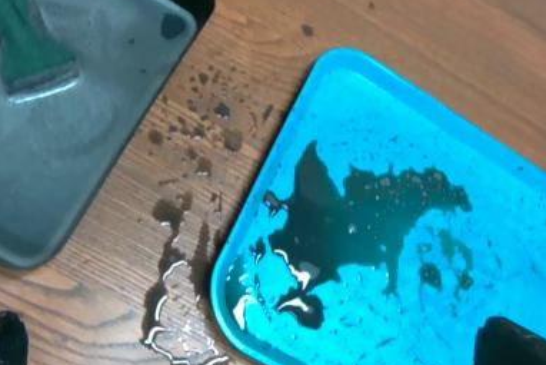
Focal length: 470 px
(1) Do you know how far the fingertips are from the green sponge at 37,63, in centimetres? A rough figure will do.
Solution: 31 cm
